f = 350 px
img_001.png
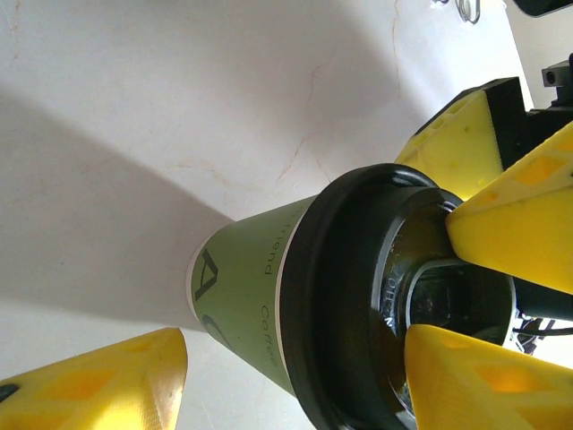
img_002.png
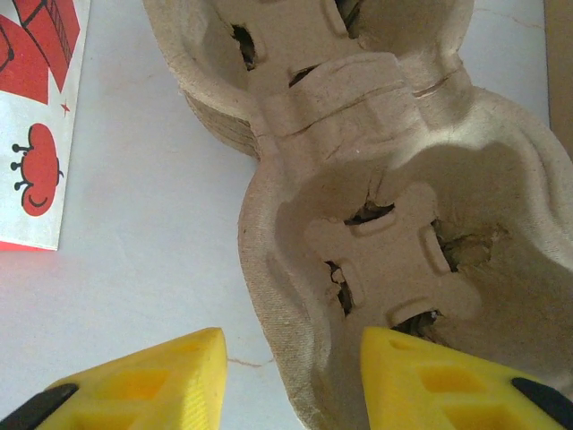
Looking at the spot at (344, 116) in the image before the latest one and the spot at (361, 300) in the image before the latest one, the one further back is the spot at (344, 116) in the image before the latest one.
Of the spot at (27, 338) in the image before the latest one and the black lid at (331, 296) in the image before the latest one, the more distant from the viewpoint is the spot at (27, 338) in the image before the latest one.
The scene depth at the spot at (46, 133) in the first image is 14.8 cm.
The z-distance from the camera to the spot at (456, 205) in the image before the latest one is 11.1 cm.
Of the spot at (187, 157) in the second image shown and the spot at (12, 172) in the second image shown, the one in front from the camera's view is the spot at (12, 172) in the second image shown.
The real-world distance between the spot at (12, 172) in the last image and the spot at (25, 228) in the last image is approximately 2.4 cm.
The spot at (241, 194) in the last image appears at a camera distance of 18.1 cm.
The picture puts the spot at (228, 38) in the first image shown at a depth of 20.7 cm.
